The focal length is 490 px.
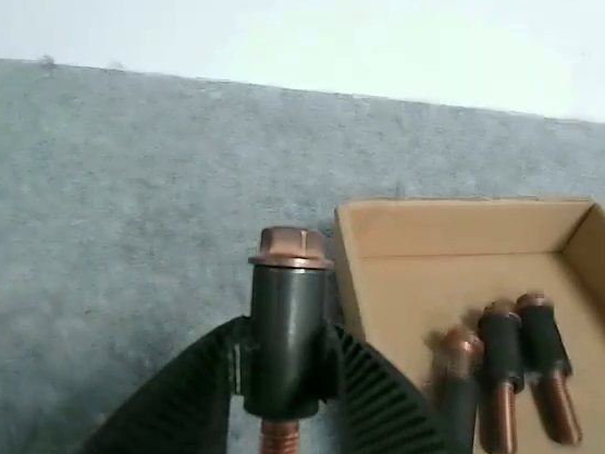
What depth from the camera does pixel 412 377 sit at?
222 millimetres

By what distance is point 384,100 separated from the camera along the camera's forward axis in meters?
0.44

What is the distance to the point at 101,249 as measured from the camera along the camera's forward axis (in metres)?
0.27

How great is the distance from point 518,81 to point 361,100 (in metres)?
0.14

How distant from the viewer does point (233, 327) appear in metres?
0.12

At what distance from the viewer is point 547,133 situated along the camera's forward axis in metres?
0.41

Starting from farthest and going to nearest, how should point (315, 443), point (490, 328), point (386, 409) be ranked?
point (490, 328)
point (315, 443)
point (386, 409)

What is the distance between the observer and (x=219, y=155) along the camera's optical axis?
0.35 metres

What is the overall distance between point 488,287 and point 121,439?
230 mm

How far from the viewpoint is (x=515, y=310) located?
0.805ft

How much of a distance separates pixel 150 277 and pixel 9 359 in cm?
7.2

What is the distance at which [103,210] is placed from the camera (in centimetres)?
29.8

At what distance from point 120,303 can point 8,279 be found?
0.196ft

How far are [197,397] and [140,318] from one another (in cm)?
15.6

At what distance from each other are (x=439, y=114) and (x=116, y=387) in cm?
33.6

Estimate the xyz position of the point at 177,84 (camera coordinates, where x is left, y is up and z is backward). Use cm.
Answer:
(10.8, 12.3, -43.1)

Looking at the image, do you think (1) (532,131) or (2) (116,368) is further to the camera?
(1) (532,131)

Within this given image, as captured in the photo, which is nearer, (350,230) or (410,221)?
(350,230)

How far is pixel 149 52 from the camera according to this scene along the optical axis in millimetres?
435

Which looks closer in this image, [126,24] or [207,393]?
[207,393]

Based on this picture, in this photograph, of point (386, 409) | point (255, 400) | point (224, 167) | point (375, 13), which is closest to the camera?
point (386, 409)

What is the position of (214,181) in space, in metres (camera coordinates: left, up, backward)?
(0.058, 0.030, -0.329)

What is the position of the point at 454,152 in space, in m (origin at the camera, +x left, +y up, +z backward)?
(-0.118, 0.057, -0.380)
